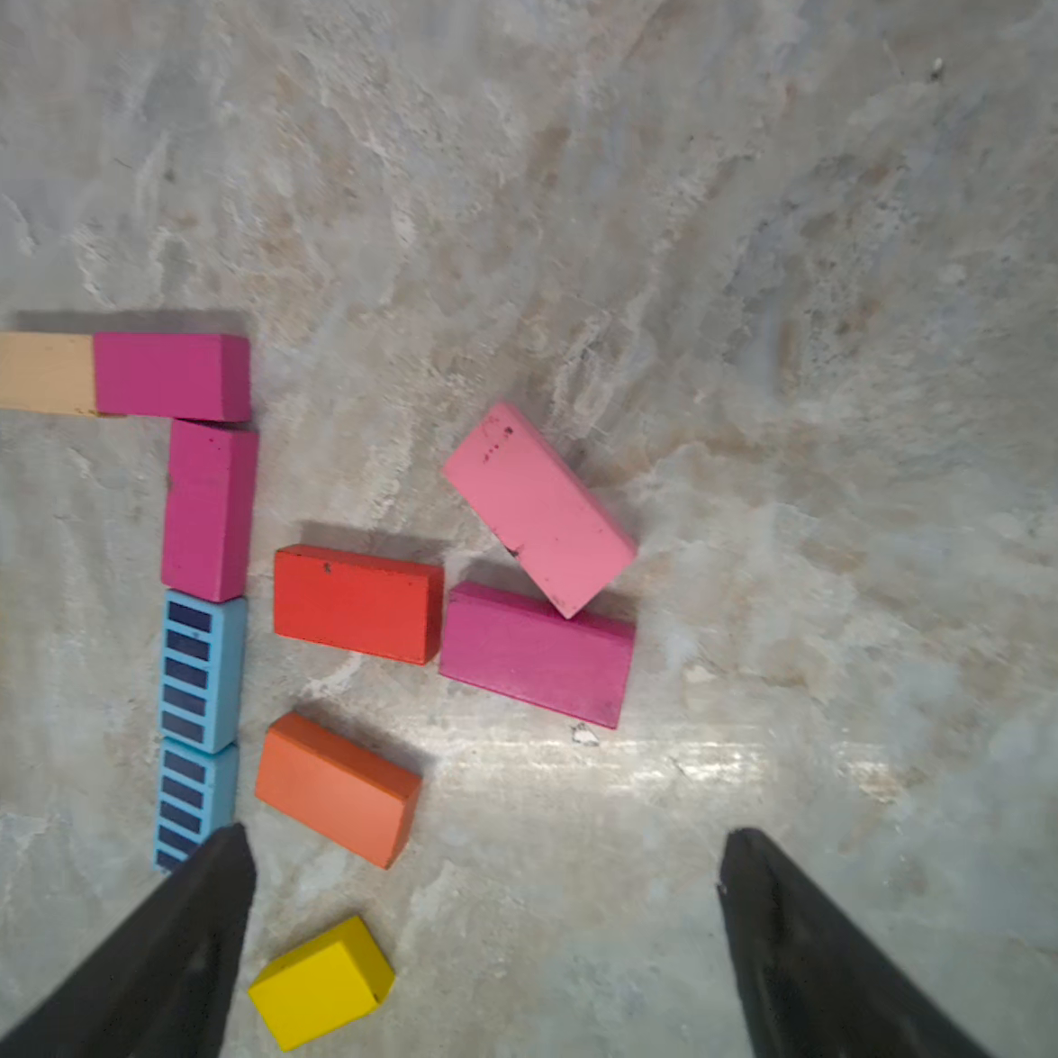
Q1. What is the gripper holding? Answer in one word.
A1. Nothing

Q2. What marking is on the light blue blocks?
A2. They have a row of dark blue rectangles on them.

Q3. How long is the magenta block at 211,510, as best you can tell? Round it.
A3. approx. 6 centimeters

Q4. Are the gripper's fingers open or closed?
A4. The gripper's fingers are open, with a wide gap between them.

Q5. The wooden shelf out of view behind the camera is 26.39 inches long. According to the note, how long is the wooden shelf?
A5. The wooden shelf is 26.39 inches long.

